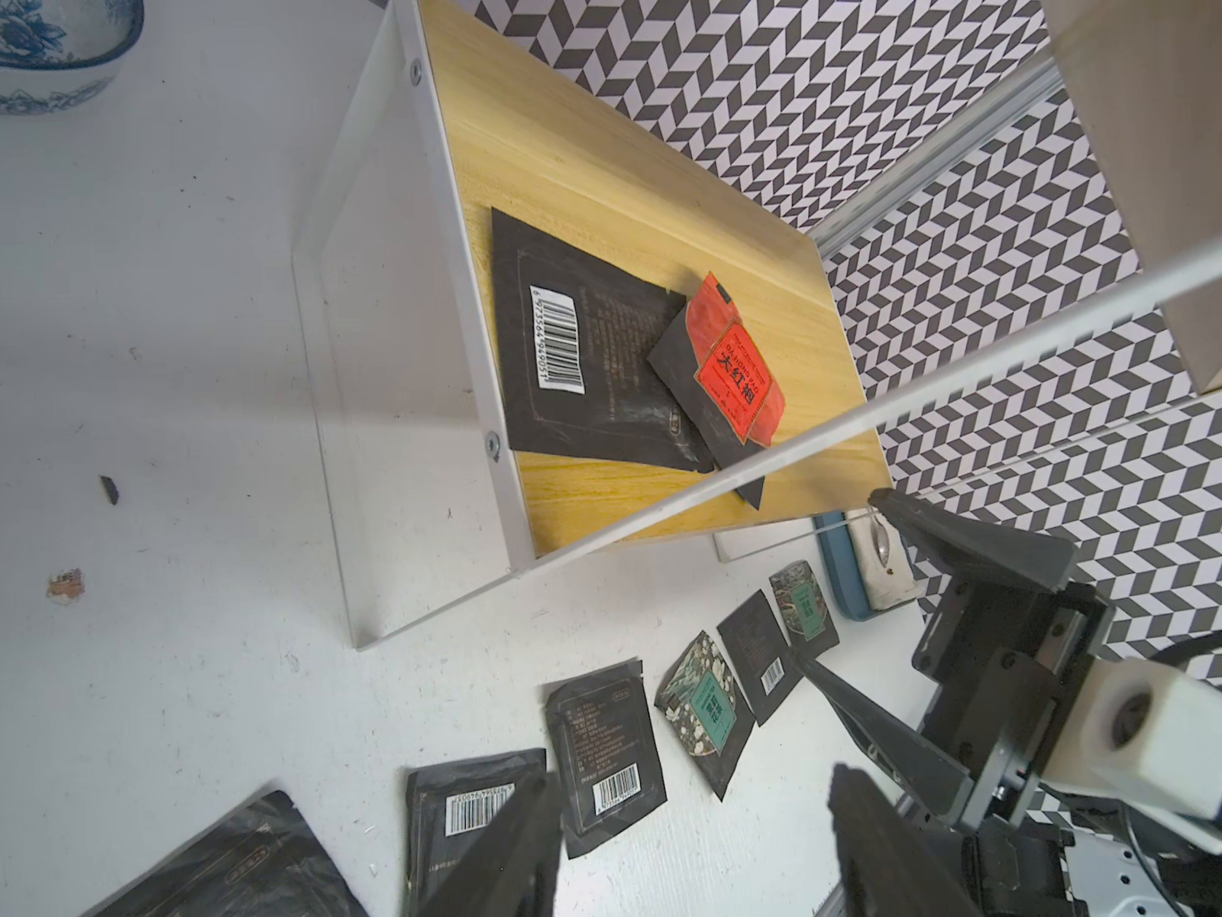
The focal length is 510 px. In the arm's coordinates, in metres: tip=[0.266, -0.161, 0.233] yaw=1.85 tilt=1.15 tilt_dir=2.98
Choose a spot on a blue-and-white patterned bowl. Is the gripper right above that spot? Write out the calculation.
Blue-and-white patterned bowl: pixel (53, 55)
Spot straight below the gripper: (337, 783)
Offset right in the picture ≈ -0.175 m
Offset up in the picture ≈ 0.227 m
Picture right, in the arm's axes = (cos(yaw), sin(yaw)) = (cos(1.85), sin(1.85)) = (-0.276, 0.961)
Picture up, in the arm's axes = (-sin(yaw), cos(yaw)) = (-0.961, -0.276)
Move = offset right * picture right + offset up * picture up = -0.175 * (-0.276, 0.961) + 0.227 * (-0.961, -0.276) = (-0.170, -0.231) m
New position = tip + move = (0.266, -0.161) + (-0.170, -0.231) = (0.096, -0.392) m
Length of the move = sqrt((-0.170)^2 + (-0.231)^2) = 0.287 m
Lined up (within 0.02 m)? 0.287 >= 0.02, so no
